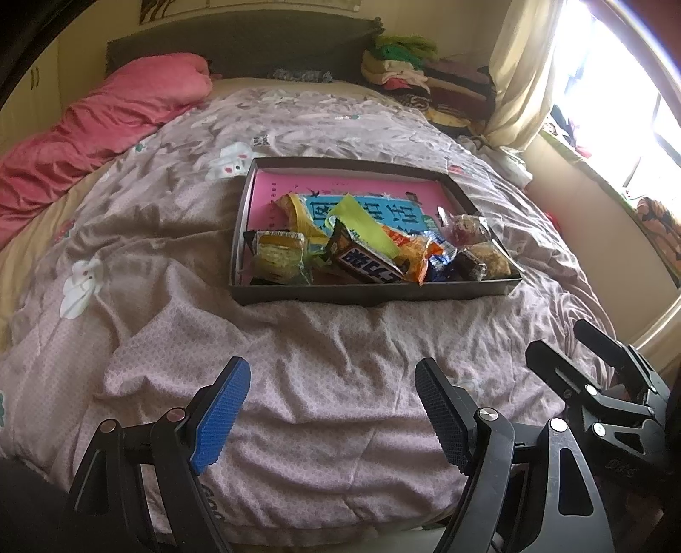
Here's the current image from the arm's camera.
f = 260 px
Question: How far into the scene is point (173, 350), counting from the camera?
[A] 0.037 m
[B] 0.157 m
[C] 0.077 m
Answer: B

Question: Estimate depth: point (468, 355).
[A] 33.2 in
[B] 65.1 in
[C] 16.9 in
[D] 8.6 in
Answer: D

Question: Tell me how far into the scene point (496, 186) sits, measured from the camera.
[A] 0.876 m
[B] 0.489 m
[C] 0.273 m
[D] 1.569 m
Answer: B

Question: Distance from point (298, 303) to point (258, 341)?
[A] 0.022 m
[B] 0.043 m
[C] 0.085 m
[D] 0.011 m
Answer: B

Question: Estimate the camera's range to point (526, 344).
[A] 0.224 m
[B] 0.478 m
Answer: A

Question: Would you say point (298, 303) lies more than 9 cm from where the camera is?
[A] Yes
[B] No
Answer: A

